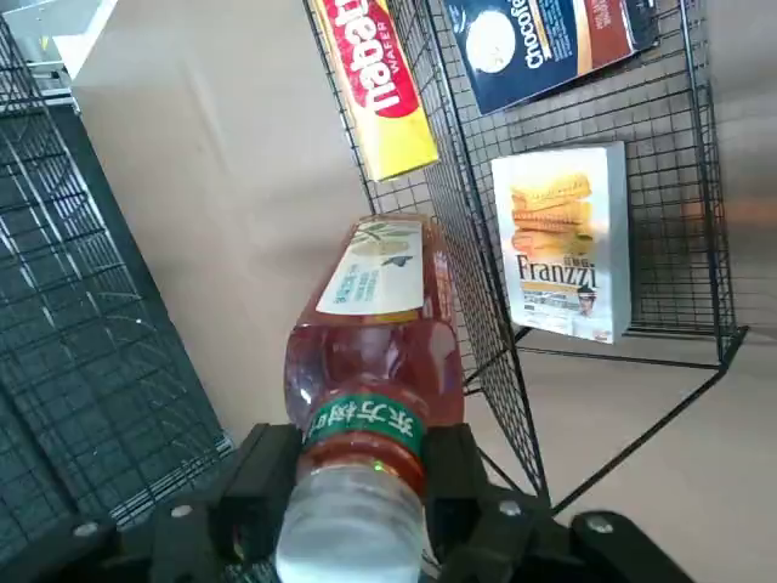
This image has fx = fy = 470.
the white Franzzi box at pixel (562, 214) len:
15.5 centimeters
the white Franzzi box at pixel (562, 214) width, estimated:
10.3 centimeters
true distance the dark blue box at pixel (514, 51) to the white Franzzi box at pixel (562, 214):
12.5 centimeters
